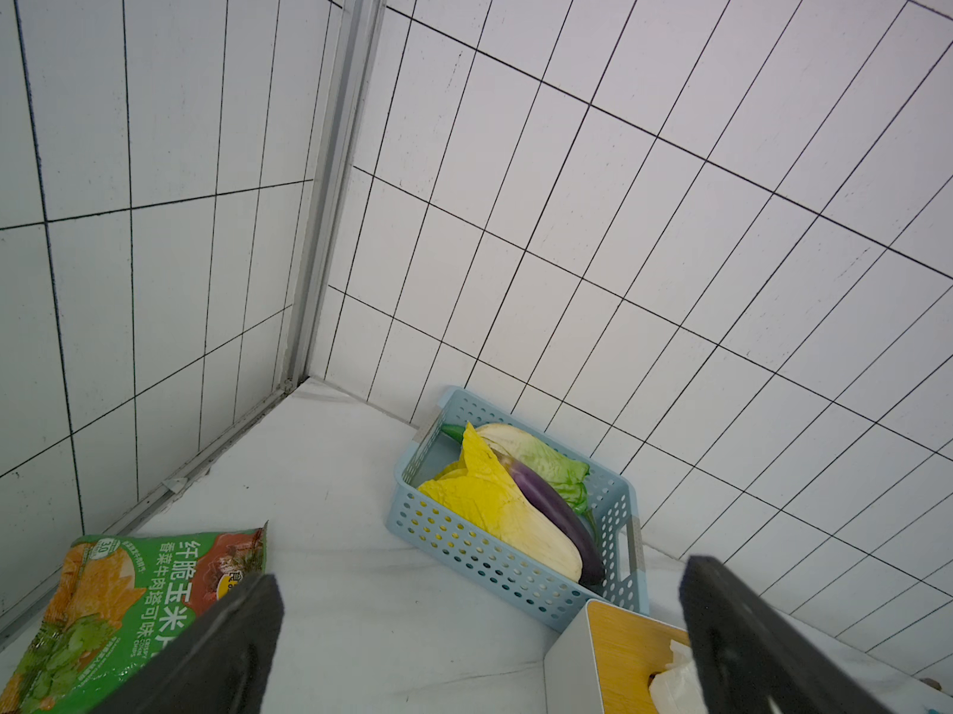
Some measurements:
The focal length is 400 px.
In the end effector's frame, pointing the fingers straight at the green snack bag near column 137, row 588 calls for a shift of 24.3 centimetres to the left and 19.5 centimetres down.
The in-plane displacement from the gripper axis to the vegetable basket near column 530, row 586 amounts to 7.7 centimetres to the right and 30.4 centimetres down.
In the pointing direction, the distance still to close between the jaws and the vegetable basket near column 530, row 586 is 21.4 centimetres.
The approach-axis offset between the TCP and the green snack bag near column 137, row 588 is 13.6 centimetres.
